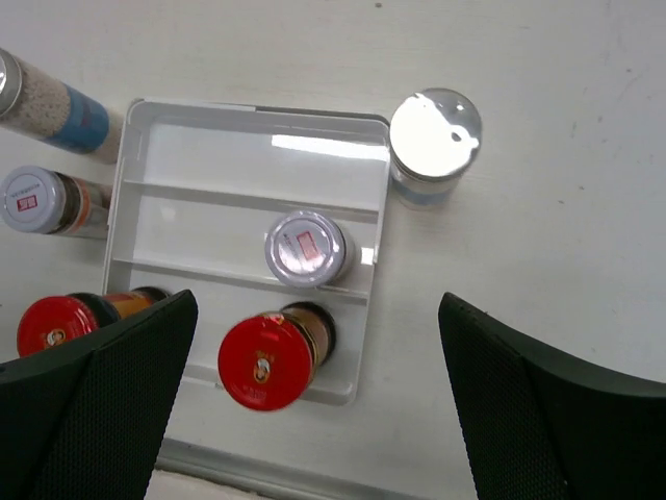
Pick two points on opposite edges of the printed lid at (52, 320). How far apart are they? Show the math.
Actual size ~ 5.7 cm
Endpoints: (18, 333), (87, 308)
Apparent size = sqrt((87 - 18)**2 + (333 - 308)**2) = 73 px
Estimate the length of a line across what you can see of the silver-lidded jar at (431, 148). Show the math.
Actual size ~ 5.4 cm
Endpoints: (391, 148), (479, 148)
Apparent size = 479 - 391 = 88 px
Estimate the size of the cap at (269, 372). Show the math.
Actual size ~ 6.4 cm
Endpoints: (243, 320), (286, 405)
Apparent size = sqrt((286 - 243)**2 + (405 - 320)**2) = 95 px
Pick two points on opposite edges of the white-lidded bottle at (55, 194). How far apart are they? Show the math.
Actual size ~ 5.6 cm
Endpoints: (52, 233), (57, 172)
Apparent size = sqrt((57 - 52)**2 + (233 - 172)**2) = 61 px
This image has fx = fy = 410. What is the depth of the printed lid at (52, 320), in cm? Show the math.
Depth = focal length * actual size / apparent size = 410 * 5.7 / 73 = 32.0 cm
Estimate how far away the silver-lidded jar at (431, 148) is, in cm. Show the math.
Depth = focal length * actual size / apparent size = 410 * 5.4 / 88 = 25.2 cm
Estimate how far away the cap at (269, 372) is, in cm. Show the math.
Depth = focal length * actual size / apparent size = 410 * 6.4 / 95 = 27.6 cm
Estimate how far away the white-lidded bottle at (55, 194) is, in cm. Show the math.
Depth = focal length * actual size / apparent size = 410 * 5.6 / 61 = 37.6 cm
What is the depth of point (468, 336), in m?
0.116
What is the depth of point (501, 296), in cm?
38.4
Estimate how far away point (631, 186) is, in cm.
36.9
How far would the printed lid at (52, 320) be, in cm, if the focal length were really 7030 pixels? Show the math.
Depth = focal length * actual size / apparent size = 7030 * 5.7 / 73 = 548.9 cm
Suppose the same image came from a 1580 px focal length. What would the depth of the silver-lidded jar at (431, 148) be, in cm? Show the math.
Depth = focal length * actual size / apparent size = 1580 * 5.4 / 88 = 97.0 cm
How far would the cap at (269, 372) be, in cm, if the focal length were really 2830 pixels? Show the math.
Depth = focal length * actual size / apparent size = 2830 * 6.4 / 95 = 190.7 cm
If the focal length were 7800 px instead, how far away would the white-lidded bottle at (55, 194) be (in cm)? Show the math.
Depth = focal length * actual size / apparent size = 7800 * 5.6 / 61 = 716.1 cm
